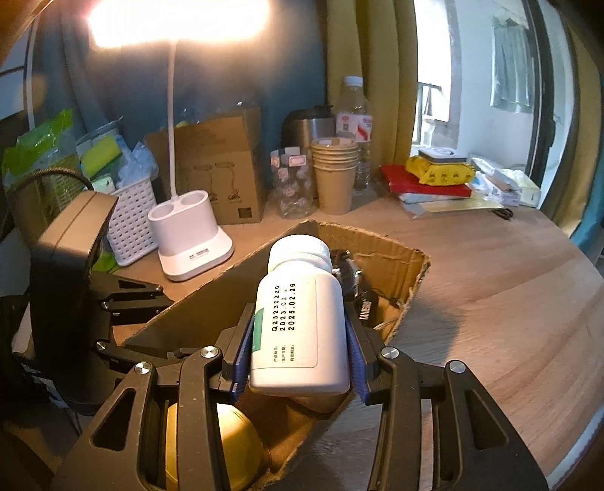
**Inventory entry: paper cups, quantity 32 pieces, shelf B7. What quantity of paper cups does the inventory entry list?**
The entry lists 32 pieces.

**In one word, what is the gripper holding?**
Bottle

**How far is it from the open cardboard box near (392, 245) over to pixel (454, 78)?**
around 234.5 cm

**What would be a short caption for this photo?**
Robot gripper at a cluttered desk

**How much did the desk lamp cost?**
Can't tell from the photo.

